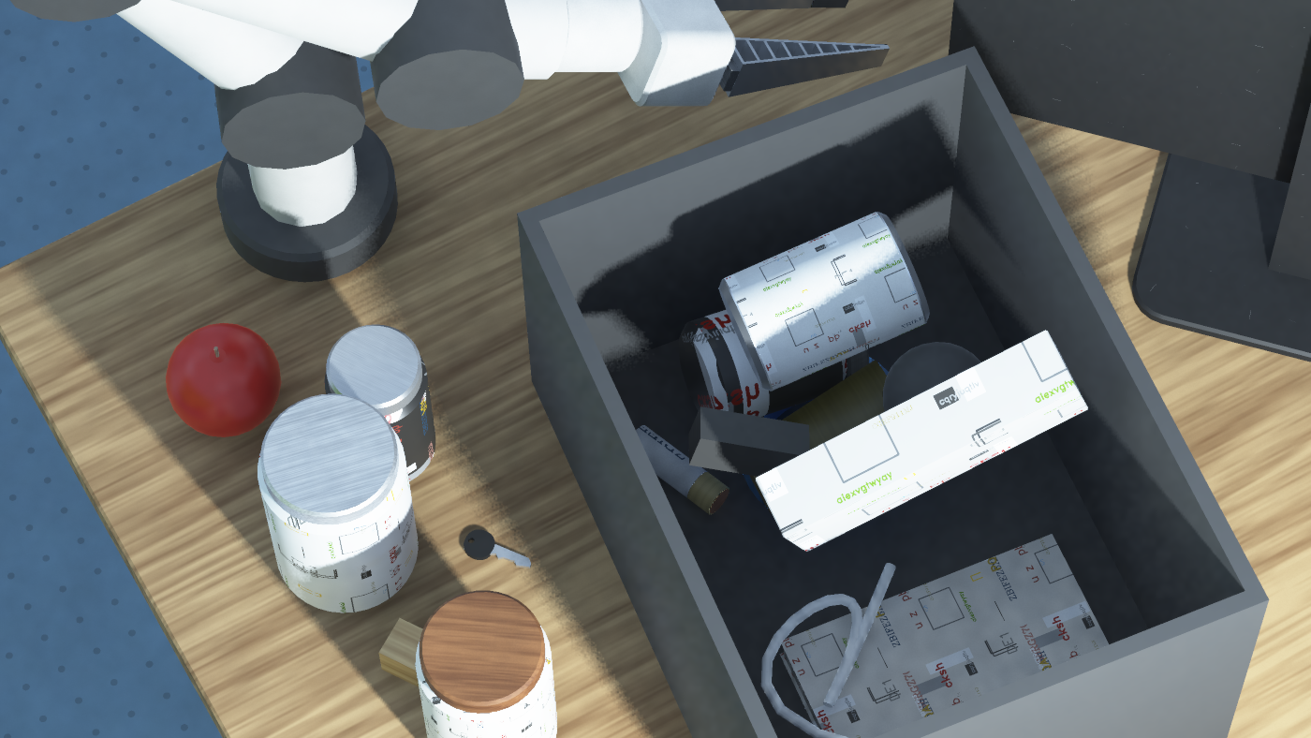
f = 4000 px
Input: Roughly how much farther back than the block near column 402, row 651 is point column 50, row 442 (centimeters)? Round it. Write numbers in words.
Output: ninety-two centimetres
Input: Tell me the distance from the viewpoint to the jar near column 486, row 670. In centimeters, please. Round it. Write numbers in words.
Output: two hundred thirty-five centimetres
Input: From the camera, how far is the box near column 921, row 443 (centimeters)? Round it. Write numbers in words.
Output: two hundred twenty-nine centimetres
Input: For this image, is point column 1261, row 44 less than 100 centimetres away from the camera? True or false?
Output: false
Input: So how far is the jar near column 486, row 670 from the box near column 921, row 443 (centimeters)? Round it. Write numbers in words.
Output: twenty-nine centimetres
